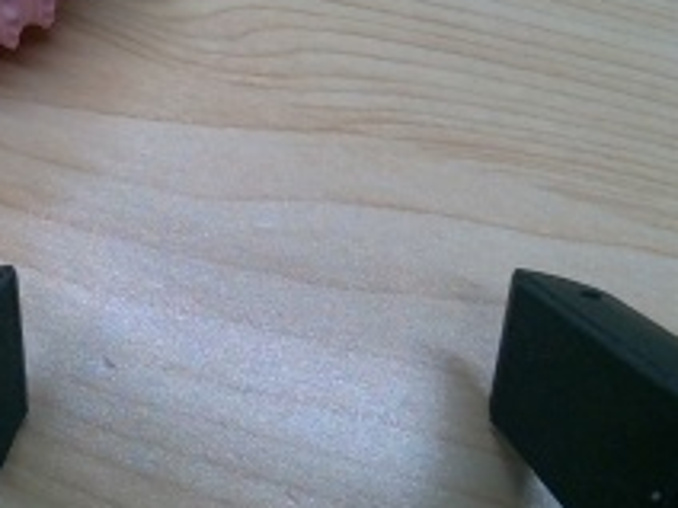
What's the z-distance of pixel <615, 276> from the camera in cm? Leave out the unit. 12.7
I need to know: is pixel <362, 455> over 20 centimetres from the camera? no
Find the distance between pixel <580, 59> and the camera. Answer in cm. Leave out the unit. 15.3
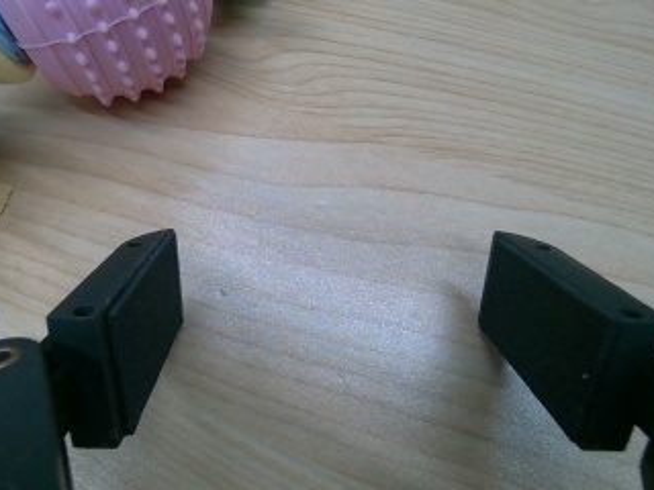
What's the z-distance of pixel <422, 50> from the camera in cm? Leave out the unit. 15.1
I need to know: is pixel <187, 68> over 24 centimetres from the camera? no
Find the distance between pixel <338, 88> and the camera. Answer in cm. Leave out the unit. 14.1
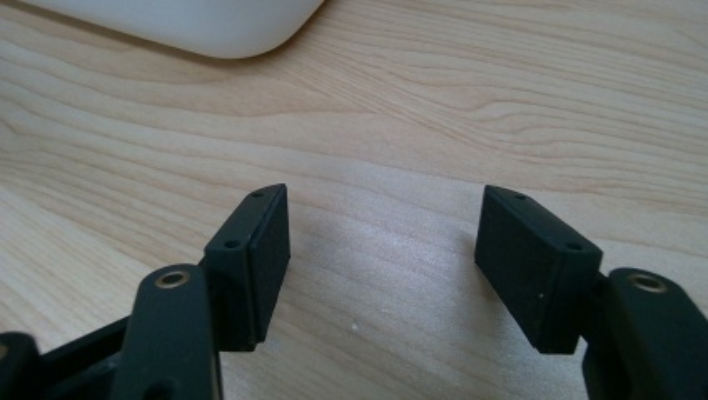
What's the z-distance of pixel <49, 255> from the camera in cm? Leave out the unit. 11.4
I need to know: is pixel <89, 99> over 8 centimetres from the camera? yes
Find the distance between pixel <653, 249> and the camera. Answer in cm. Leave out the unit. 10.6
